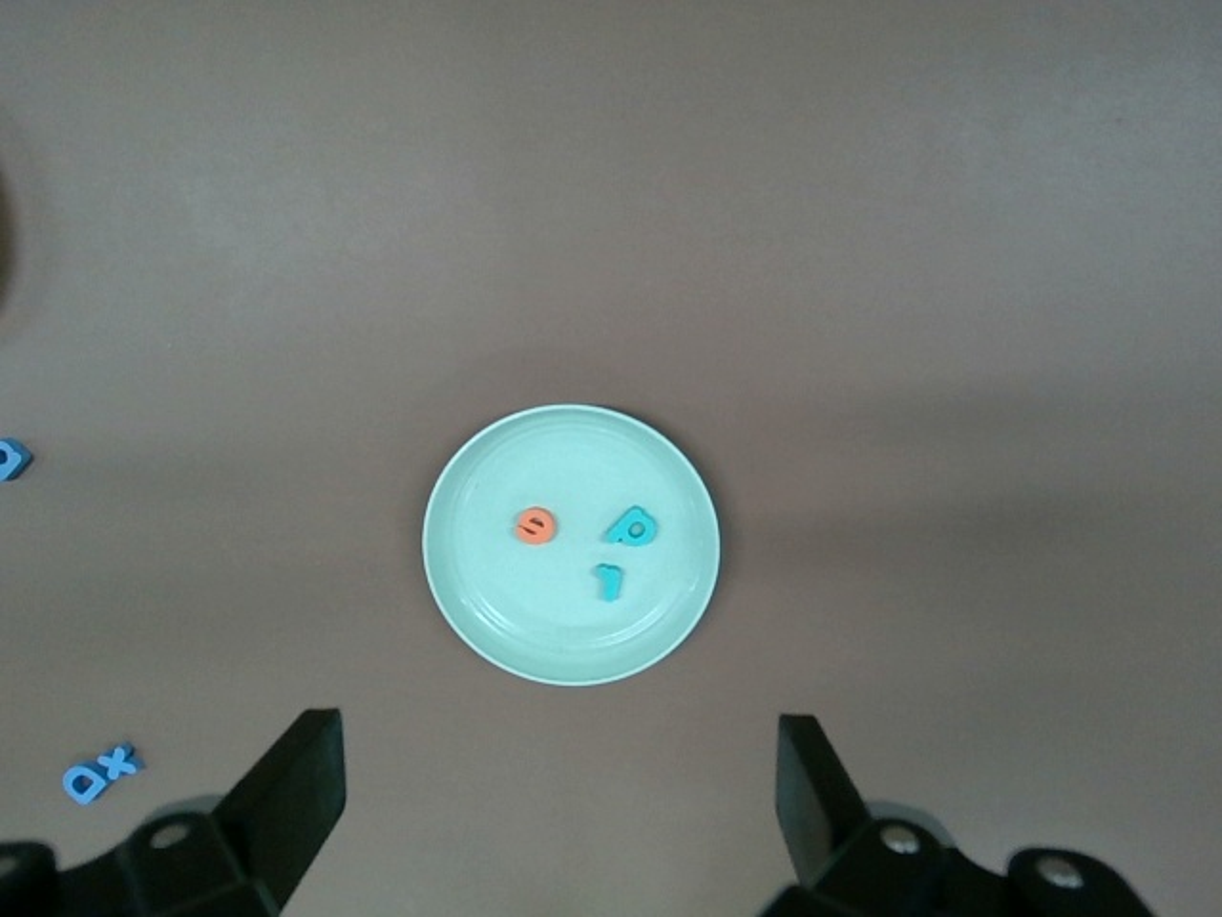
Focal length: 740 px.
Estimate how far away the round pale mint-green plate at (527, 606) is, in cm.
49.8
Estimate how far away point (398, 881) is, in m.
0.592
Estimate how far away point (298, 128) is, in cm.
46.0
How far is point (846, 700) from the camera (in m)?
0.537
